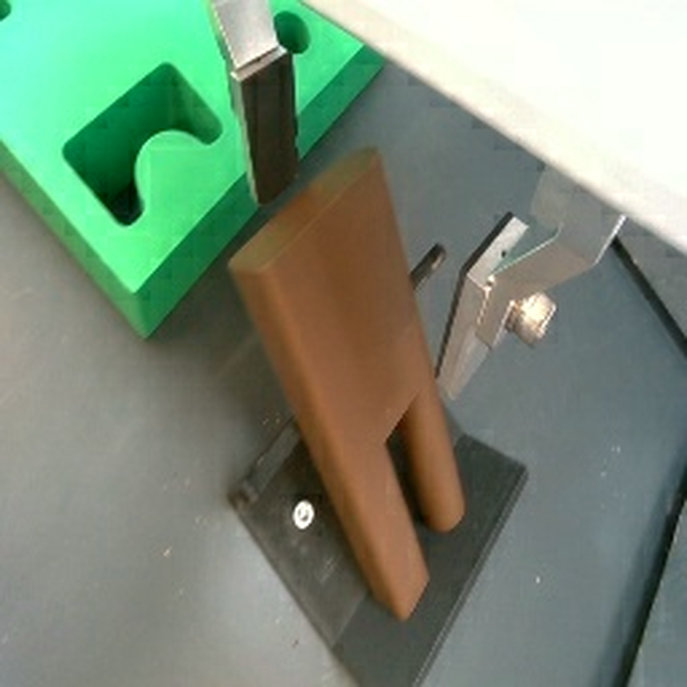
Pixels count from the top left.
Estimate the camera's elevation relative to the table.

approximately 0.224 m

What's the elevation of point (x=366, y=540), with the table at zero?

approximately 0.052 m

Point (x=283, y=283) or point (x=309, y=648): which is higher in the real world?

point (x=283, y=283)

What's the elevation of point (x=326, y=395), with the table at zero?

approximately 0.089 m

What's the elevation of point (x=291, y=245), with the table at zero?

approximately 0.112 m

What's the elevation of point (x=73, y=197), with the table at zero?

approximately 0.049 m

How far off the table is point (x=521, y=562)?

approximately 0.000 m

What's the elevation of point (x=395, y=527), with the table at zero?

approximately 0.050 m

